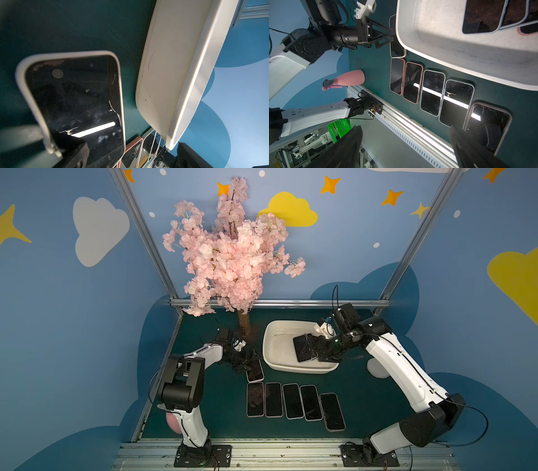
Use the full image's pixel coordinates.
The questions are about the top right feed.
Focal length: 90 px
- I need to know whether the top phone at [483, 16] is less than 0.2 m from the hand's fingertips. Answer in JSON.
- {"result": false}
